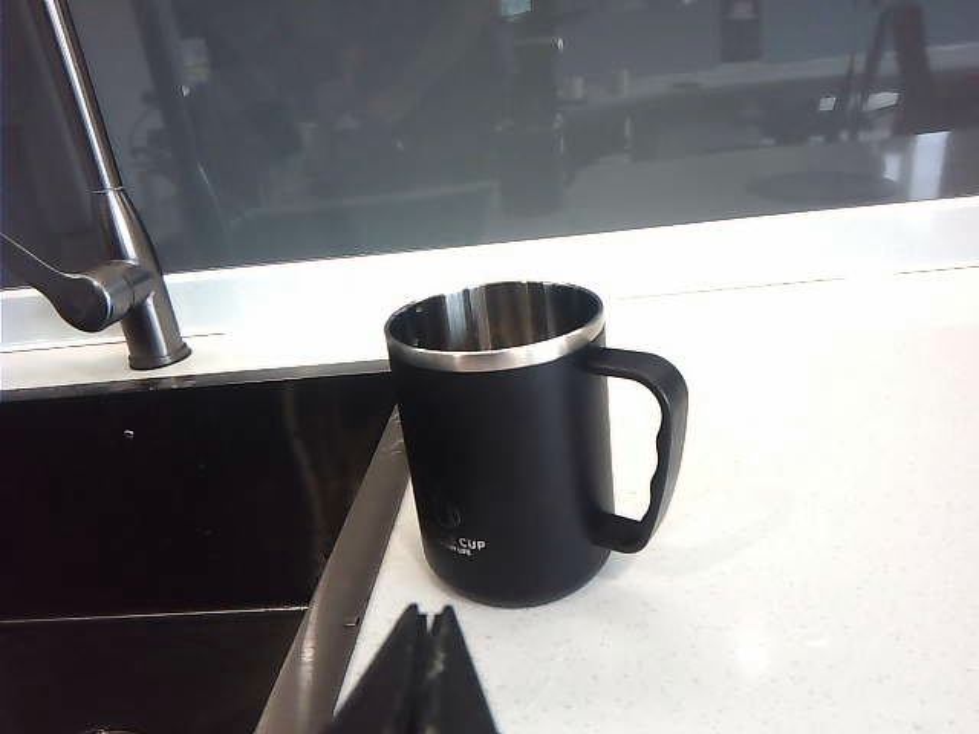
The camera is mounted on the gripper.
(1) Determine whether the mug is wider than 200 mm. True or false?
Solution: False.
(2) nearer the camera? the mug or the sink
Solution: The mug.
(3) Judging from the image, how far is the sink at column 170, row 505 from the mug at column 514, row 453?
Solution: Roughly 397 mm.
